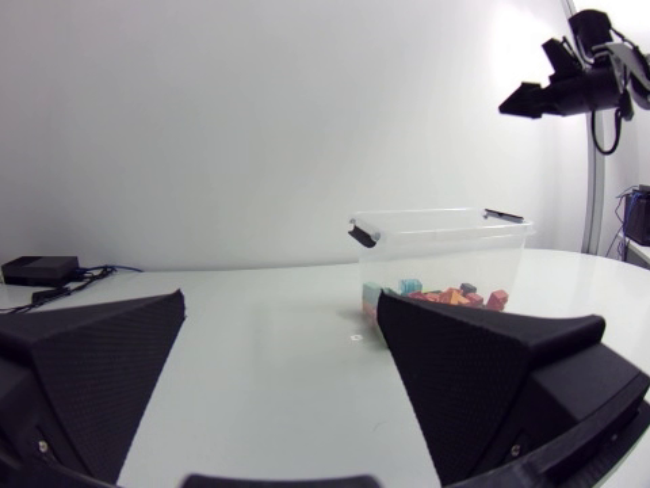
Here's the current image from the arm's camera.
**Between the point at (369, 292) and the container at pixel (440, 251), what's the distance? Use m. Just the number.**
0.153

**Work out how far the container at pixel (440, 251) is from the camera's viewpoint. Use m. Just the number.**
0.390

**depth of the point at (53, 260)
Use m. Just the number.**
0.582

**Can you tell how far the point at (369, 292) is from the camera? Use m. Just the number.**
0.500

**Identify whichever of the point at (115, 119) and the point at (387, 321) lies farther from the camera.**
point at (115, 119)

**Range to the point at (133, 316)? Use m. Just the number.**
0.066

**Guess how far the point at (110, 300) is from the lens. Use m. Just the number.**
0.538

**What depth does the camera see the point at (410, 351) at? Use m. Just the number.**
0.087

